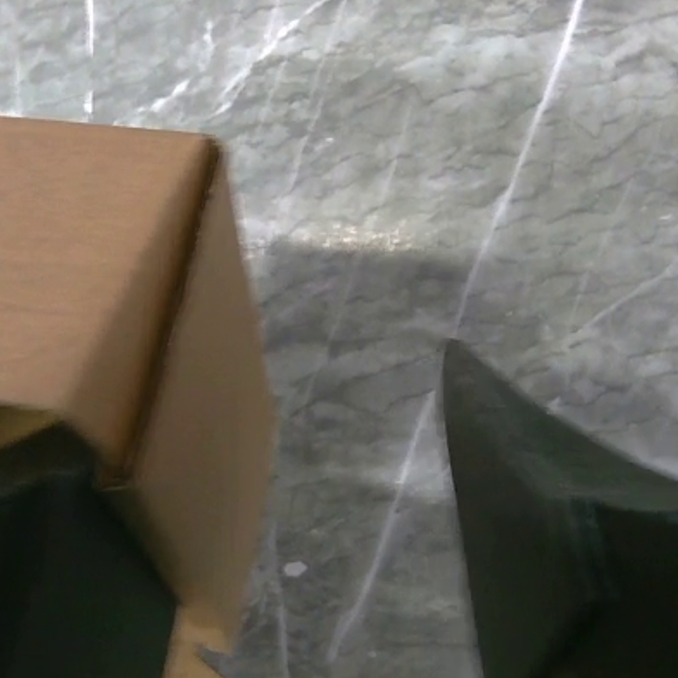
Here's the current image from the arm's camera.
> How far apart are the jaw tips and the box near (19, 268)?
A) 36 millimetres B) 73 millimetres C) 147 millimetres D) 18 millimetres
B
